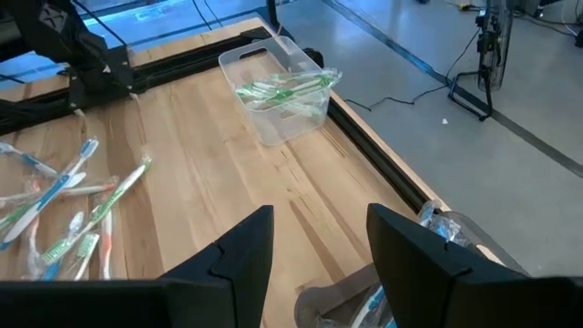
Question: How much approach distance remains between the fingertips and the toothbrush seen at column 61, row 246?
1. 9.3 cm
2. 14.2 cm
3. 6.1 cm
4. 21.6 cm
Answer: 4

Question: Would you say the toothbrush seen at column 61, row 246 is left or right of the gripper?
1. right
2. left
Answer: 2

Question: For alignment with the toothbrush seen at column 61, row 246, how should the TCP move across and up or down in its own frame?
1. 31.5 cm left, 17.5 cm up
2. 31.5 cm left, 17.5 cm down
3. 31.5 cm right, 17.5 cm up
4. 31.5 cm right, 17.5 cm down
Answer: 2

